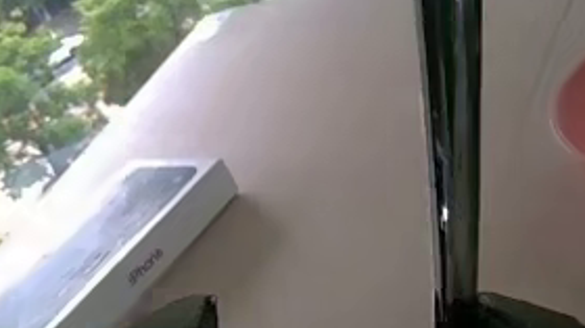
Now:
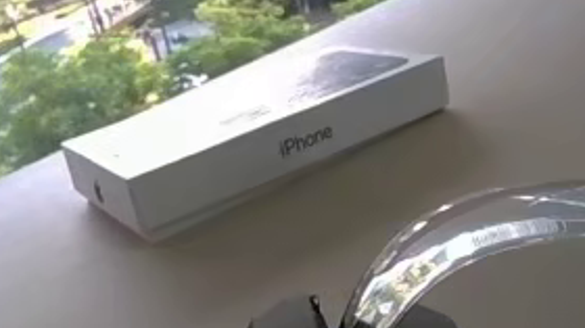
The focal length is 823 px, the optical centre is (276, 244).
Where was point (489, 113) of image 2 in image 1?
[271, 190]
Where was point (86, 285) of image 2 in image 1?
out of view
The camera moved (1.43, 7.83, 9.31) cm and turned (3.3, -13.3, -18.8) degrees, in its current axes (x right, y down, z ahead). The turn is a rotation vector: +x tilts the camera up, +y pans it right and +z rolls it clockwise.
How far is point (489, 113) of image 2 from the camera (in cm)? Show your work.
Match in image 1: (271, 190)
Lens distortion: small
With the camera's turn undone = (271, 190) rotated by (-3.3, 13.3, 18.8) degrees = (472, 269)
Parallax in y = 269 - 113 = 156 px
Pixels from centre = 269 - 244 = 25 px
Depth = (focal length * move down - pixels from centre * move ahead) / parallax = (823 * 7.83 - 25 * 9.31) / 156 = (6444.09 - 232.75) / 156 = 6211.34 / 156 = 39.8 cm
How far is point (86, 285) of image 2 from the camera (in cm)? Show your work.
Match in image 1: out of view, so can't triangulate
Depth ≈ 33.5 cm
